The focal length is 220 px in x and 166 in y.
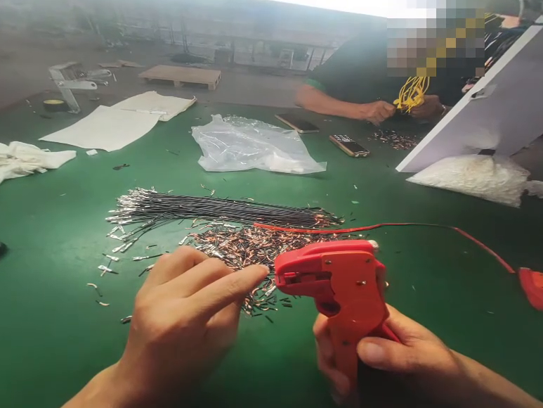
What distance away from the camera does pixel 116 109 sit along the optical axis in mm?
574

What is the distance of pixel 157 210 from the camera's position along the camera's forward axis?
320 millimetres

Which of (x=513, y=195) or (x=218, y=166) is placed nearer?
(x=218, y=166)

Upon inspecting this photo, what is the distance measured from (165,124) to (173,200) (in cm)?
37.0

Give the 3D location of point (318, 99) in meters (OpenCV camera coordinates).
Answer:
(0.162, -0.489, 0.765)

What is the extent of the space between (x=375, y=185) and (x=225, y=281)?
1.444ft

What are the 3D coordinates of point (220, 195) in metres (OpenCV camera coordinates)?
(-0.089, -0.021, 0.376)

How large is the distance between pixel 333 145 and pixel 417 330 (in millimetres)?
539

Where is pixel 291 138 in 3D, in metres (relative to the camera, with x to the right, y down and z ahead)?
(0.049, -0.228, 0.567)

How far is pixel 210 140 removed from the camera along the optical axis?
0.442m

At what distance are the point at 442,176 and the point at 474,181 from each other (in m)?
0.050

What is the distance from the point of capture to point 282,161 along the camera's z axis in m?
0.436

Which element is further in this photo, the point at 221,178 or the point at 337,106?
the point at 337,106

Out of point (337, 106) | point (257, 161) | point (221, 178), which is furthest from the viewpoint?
point (337, 106)

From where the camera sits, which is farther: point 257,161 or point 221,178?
point 257,161

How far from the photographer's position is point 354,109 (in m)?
0.733

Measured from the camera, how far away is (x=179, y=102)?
2.185 feet

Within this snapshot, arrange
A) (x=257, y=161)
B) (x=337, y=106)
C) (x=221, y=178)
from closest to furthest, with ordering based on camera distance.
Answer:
1. (x=221, y=178)
2. (x=257, y=161)
3. (x=337, y=106)

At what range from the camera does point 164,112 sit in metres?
0.595

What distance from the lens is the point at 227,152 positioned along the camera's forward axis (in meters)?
0.440

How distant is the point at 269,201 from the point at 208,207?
0.105m

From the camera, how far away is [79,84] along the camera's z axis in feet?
1.615

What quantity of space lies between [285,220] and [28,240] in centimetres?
33.8
